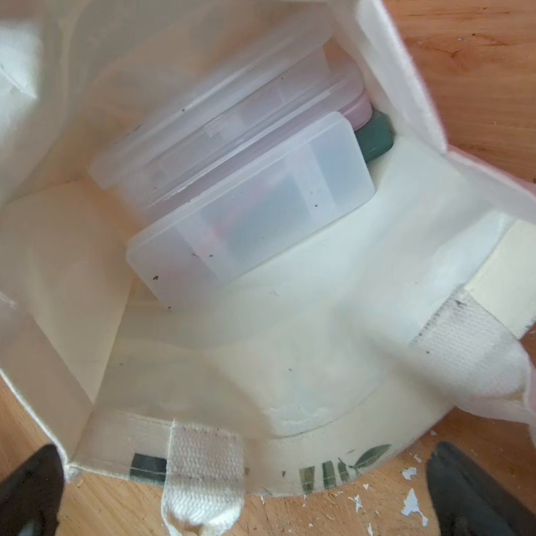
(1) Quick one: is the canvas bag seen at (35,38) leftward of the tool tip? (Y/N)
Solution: Y.
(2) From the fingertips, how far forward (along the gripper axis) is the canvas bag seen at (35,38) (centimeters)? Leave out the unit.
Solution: 12.2
